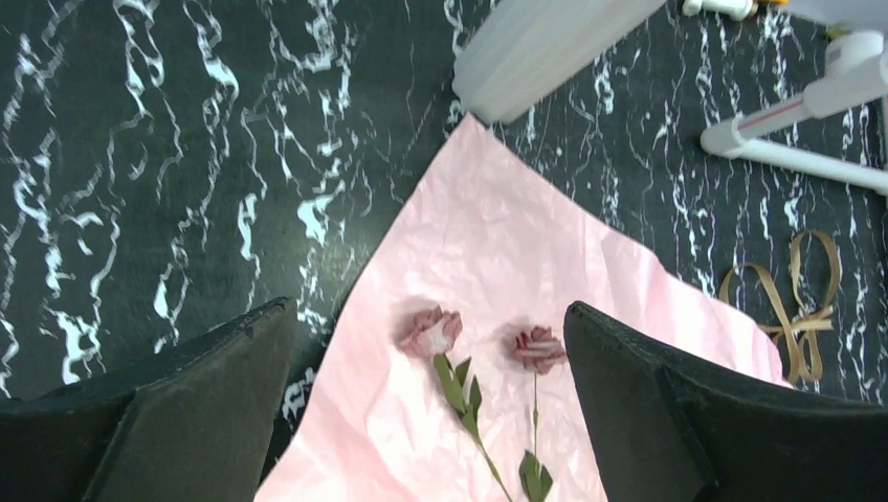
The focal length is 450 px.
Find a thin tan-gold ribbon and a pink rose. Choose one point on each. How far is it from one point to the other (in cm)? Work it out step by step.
Thin tan-gold ribbon: at (812, 323), depth ≈ 57.4 cm
Pink rose: at (436, 329), depth ≈ 36.3 cm
Difference in the image plane ≈ 48.4 cm
Depth difference = 57.4 - 36.3 = 21.1 cm
Straight-line distance = √(difference in the image plane² + depth difference²) = √(48.4² + 21.1²) = 52.8 cm
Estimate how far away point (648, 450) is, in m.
0.091
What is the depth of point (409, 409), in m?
0.385
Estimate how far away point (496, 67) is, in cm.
36.6
